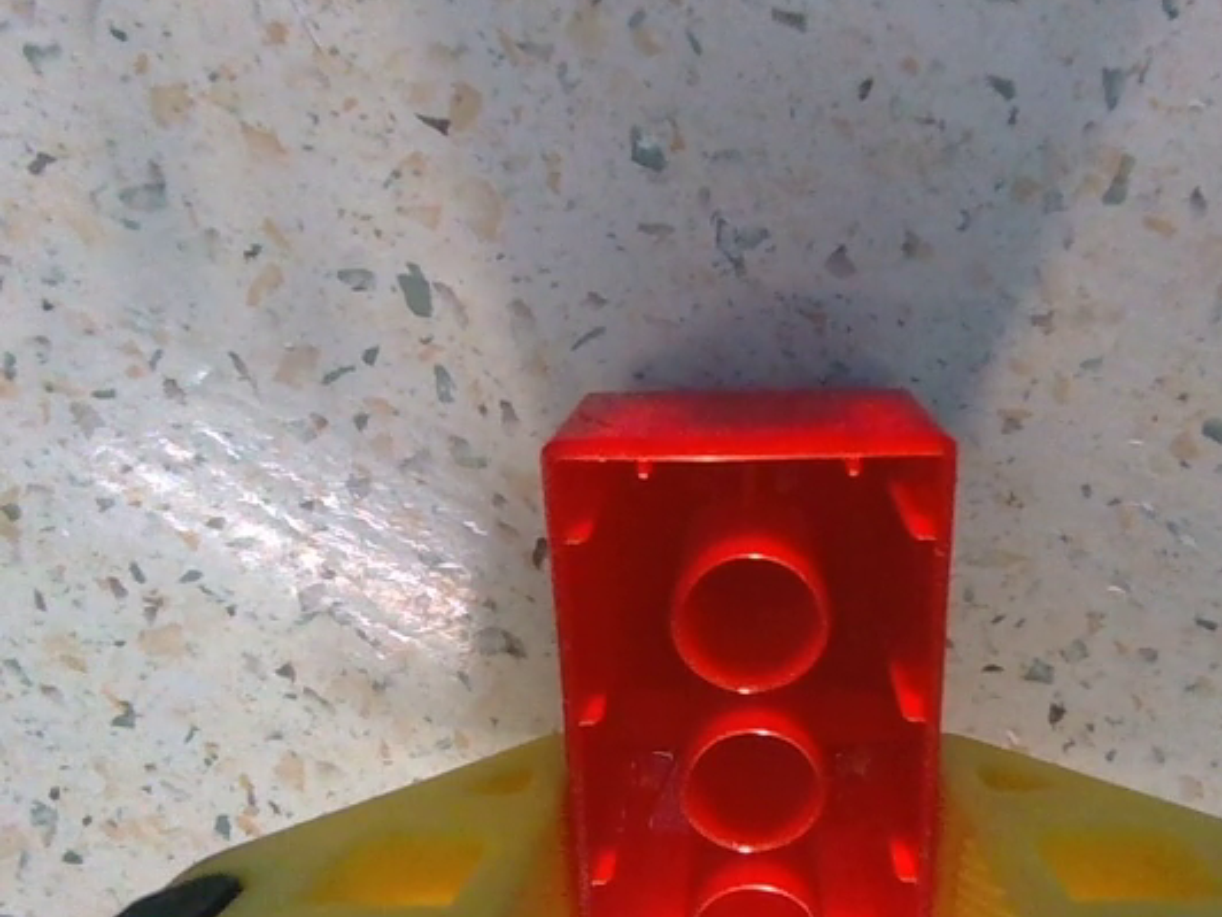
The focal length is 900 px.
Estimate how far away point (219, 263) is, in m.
0.088
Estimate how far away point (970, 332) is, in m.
0.089
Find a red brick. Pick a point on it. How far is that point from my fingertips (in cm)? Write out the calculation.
Where the fingertips would meet: pixel (751, 780), depth ≈ 9.3 cm
Red brick: pixel (747, 644), depth ≈ 7.3 cm
Forward = object depth − fingertip depth = 7.3 − 9.3 = -2.0 cm
Right of the fingertips ≈ -0.1 cm
Down from the fingertips ≈ -1.8 cm
Straight-line distance = √(forward² + right² + down²) = √((-2.0)² + (-0.1)² + (-1.8)²) = 2.7 cm
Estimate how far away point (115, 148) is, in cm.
8.5
